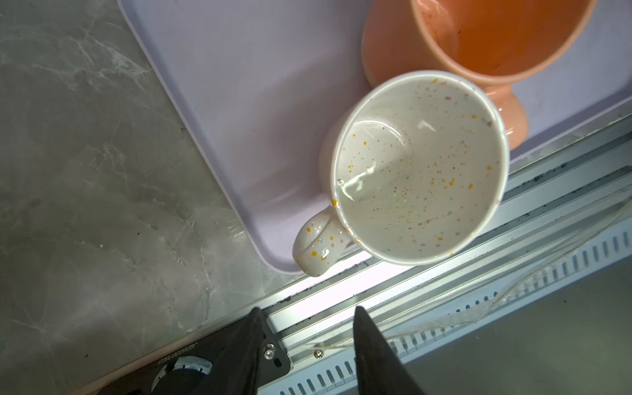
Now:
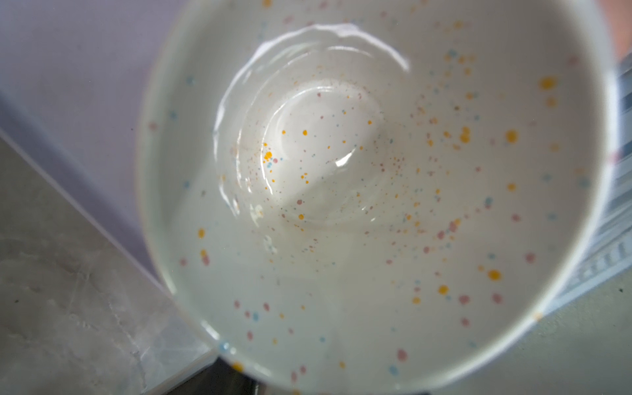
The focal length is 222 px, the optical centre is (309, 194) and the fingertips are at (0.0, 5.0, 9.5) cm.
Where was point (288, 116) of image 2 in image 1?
[361, 128]
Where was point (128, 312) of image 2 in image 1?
[212, 256]
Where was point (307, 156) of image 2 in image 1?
[358, 156]
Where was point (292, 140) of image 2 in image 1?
[355, 143]
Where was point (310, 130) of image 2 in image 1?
[368, 143]
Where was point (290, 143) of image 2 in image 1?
[353, 143]
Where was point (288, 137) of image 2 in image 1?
[354, 139]
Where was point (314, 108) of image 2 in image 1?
[377, 134]
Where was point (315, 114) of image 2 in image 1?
[375, 137]
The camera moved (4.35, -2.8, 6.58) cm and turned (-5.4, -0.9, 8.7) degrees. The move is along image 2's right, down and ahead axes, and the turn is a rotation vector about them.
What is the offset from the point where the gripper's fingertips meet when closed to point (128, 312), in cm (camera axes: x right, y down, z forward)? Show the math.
In image 1: (212, 256)
Lens distortion: small
With the camera's turn undone = (212, 256) rotated by (5.4, 0.9, -8.7) degrees = (227, 247)
Parallax in x = 227 - 128 = 99 px
Pixels from centre = 227 - 309 = -82 px
Depth = (focal length * move right - pixels from centre * move ahead) / parallax = (222 * 4.35 - (-82) * 6.58) / 99 = (965.7 - (-539.56)) / 99 = 1505.26 / 99 = 15.2 cm
Right of the camera ~ -12.4 cm
Down from the camera ~ 7.6 cm
Offset = (right, down, depth) - fingertips = (-12.4, 7.6, 15.2) - (0.0, 5.0, 9.5) = (-12.4, 2.6, 5.7) cm
If I closed now, would that point be between the fingertips? no
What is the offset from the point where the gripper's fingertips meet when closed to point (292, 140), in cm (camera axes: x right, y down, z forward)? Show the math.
In image 1: (355, 143)
Lens distortion: small
With the camera's turn undone = (355, 143) rotated by (5.4, 0.9, -8.7) degrees = (350, 113)
Parallax in x = 350 - 292 = 58 px
Pixels from centre = 350 - 309 = 41 px
Depth = (focal length * move right - pixels from centre * move ahead) / parallax = (222 * 4.35 - 41 * 6.58) / 58 = (965.7 - 269.78) / 58 = 695.92 / 58 = 12.0 cm
Right of the camera ~ -0.9 cm
Down from the camera ~ -2.7 cm
Offset = (right, down, depth) - fingertips = (-0.9, -2.7, 12.0) - (0.0, 5.0, 9.5) = (-0.9, -7.7, 2.5) cm
If I closed now, would that point be between the fingertips? no
